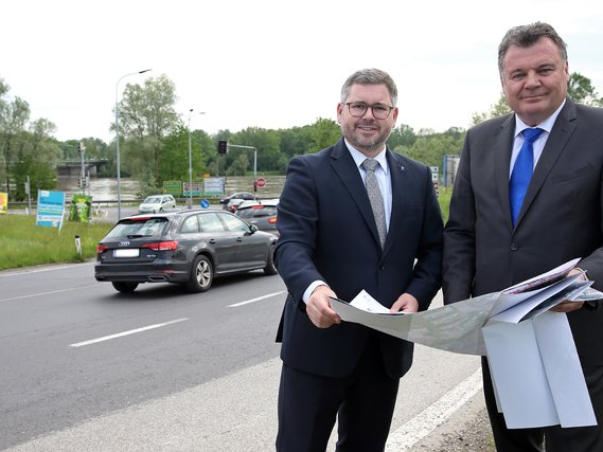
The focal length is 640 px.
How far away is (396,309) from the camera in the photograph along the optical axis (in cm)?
252

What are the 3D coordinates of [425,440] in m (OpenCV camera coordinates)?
(0.78, 1.36, 4.06)

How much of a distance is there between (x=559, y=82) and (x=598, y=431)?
1286 mm

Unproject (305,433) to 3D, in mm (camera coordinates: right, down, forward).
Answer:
(17, 847, 2621)

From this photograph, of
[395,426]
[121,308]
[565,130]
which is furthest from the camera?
[121,308]

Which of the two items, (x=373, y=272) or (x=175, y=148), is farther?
(x=175, y=148)

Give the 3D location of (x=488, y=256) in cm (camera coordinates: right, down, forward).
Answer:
(72, 12, 250)

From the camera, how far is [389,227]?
2654 mm

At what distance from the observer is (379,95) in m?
2.61

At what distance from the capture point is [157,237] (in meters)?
11.6

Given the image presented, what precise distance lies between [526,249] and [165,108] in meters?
78.3

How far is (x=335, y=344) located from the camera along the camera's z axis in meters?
2.59

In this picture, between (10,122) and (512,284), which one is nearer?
(512,284)

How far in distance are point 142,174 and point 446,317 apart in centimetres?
7969

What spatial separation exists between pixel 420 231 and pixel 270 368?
12.3 feet

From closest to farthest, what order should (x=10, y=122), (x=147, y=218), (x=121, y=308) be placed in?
(x=121, y=308)
(x=147, y=218)
(x=10, y=122)

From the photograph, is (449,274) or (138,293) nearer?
(449,274)

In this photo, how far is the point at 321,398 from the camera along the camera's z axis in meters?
2.62

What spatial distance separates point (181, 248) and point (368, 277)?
9.33 m

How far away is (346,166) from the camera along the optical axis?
268cm

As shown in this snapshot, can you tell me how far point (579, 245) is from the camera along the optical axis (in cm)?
234

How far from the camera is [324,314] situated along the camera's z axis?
2.26 m

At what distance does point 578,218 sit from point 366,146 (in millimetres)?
863
